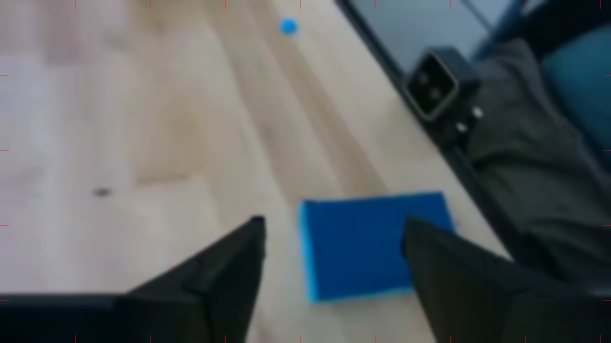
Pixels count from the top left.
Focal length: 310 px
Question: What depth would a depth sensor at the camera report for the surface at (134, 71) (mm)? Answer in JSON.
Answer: {"value_mm": 244}

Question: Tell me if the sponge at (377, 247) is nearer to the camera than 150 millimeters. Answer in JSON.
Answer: {"value": false}

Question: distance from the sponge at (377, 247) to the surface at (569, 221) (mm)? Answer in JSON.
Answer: {"value_mm": 440}

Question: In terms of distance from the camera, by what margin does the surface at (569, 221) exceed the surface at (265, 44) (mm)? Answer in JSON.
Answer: {"value_mm": 177}

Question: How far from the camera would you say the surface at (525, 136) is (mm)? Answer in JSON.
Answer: {"value_mm": 513}

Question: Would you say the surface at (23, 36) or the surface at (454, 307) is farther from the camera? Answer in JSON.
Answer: {"value": "surface at (23, 36)"}

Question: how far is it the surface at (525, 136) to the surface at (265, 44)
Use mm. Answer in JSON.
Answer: {"value_mm": 467}

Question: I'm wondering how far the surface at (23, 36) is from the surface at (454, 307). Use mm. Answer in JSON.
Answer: {"value_mm": 338}

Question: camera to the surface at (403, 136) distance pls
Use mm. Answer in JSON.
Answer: {"value_mm": 263}

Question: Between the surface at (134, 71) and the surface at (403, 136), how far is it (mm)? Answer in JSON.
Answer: {"value_mm": 227}

